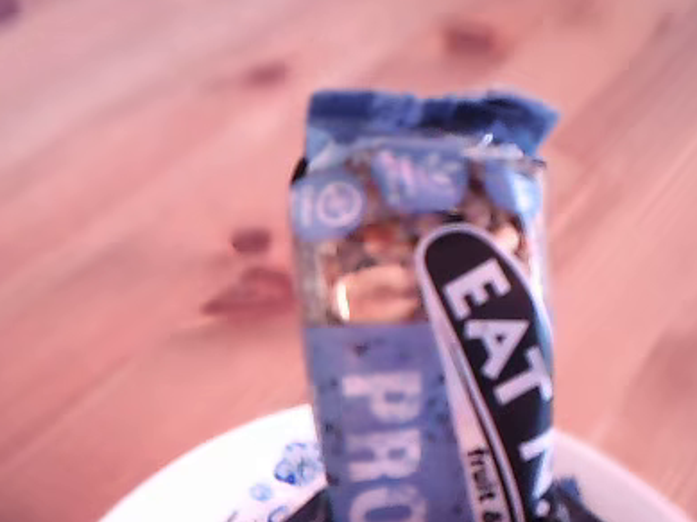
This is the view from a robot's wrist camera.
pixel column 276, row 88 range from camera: 0.388 m.
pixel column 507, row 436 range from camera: 0.111 m.
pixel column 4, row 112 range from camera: 0.367 m.
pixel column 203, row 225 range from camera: 0.328 m.
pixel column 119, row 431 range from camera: 0.265 m.
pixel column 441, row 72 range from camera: 0.404 m.
